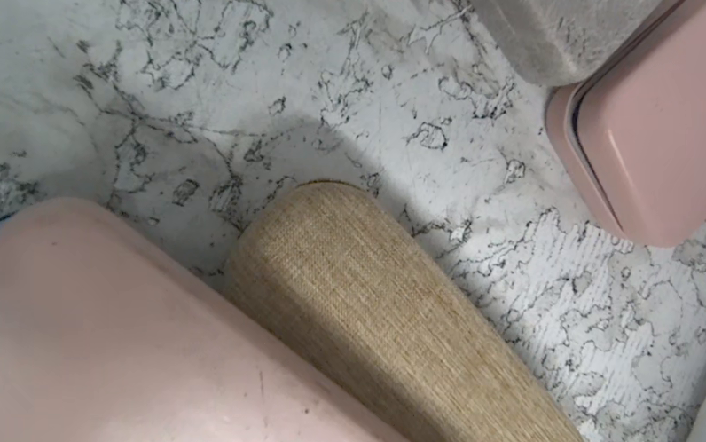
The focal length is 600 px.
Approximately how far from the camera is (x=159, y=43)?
7.24 inches

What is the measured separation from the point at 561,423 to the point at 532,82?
0.379 feet

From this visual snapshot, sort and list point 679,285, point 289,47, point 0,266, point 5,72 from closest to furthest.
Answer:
point 0,266 → point 5,72 → point 289,47 → point 679,285

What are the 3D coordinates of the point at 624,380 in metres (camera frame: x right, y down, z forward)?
(0.120, 0.065, 0.264)

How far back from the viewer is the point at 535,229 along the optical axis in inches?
9.38

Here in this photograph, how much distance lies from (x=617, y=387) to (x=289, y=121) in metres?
0.181

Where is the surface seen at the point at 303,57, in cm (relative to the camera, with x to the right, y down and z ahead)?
(-1.6, -5.2, 19.9)

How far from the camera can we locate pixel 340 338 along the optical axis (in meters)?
0.179

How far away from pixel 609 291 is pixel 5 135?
9.12 inches

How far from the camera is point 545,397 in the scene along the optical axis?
0.211m

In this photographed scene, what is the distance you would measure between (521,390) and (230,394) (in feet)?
0.357

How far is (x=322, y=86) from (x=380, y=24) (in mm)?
30

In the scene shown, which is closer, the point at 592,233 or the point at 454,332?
the point at 454,332

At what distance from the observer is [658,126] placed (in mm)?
210

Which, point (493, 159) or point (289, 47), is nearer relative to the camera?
point (289, 47)

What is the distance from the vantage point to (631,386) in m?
0.266

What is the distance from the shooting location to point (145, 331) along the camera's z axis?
0.129 meters

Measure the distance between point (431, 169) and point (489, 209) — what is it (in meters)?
0.029

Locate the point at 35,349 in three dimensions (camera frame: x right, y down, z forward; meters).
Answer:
(-0.064, 0.024, 0.123)

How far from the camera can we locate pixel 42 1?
0.564 feet

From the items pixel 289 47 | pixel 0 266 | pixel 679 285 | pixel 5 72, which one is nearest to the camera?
pixel 0 266

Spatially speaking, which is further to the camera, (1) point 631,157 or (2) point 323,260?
(1) point 631,157

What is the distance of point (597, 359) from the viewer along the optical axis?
0.845 ft
